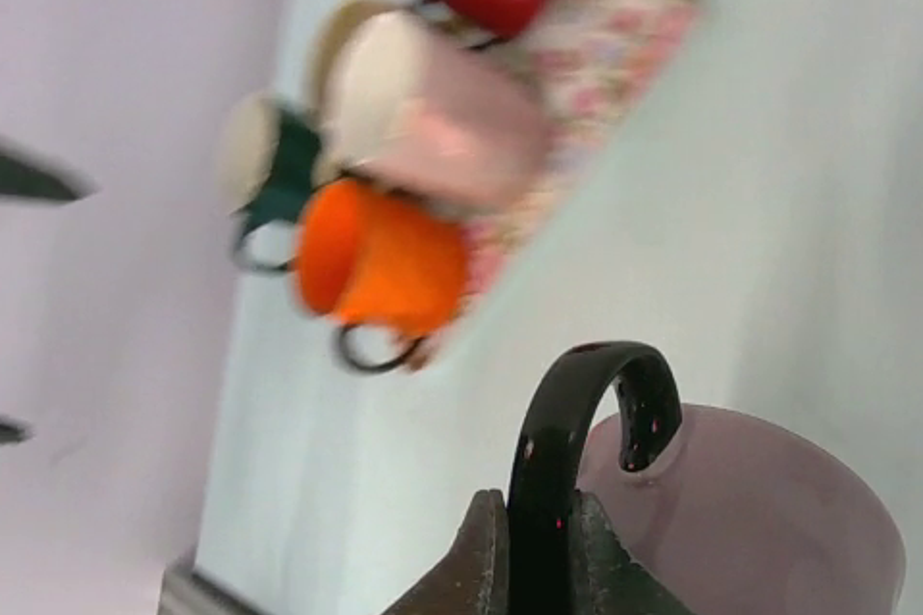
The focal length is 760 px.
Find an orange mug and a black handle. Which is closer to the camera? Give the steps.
Orange mug: pixel (380, 263), depth ≈ 45.0 cm
Black handle: pixel (577, 378), depth ≈ 13.4 cm
Depths: 13.4 < 45.0
Closer to the camera: black handle
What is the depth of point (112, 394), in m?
0.765
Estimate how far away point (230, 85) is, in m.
0.802
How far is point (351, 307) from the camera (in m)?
0.456
